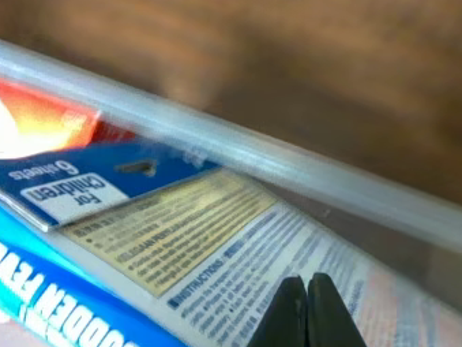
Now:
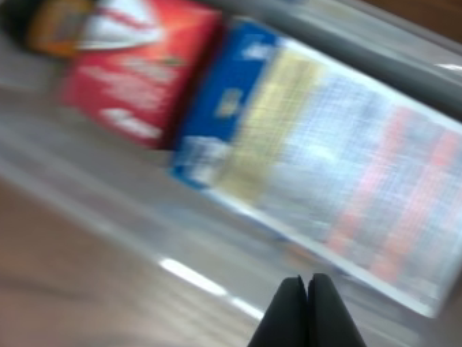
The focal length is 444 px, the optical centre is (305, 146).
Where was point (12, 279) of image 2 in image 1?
out of view
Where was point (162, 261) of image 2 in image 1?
out of view
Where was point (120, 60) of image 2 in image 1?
out of view
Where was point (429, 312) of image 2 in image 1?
out of view
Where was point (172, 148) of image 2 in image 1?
hidden
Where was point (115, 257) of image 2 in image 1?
out of view
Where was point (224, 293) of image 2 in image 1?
out of view
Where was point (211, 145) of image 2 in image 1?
hidden
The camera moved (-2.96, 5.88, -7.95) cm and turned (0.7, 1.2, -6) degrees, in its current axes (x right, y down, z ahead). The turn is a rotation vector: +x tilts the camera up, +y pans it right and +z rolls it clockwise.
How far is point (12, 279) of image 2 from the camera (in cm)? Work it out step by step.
In image 1: out of view, so can't triangulate
Estimated depth ≈ 30.1 cm
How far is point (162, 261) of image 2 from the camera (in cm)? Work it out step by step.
In image 1: out of view, so can't triangulate
Estimated depth ≈ 28.7 cm
